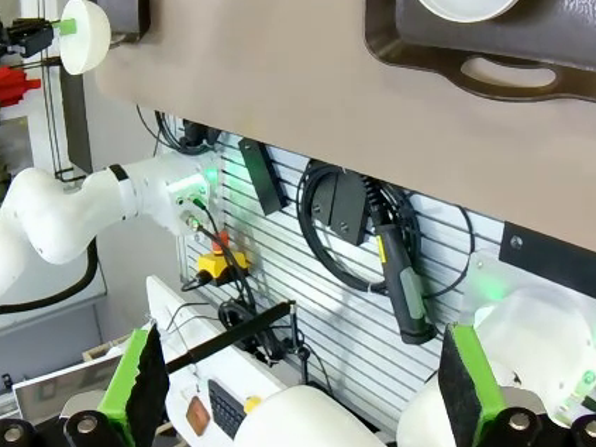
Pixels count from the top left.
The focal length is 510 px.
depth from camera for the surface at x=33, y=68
3.679 m
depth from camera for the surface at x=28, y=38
0.639 m
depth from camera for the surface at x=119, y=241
3.969 m
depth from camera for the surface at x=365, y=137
0.530 m
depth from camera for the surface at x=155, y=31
0.811 m
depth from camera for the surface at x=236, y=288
1.077 m
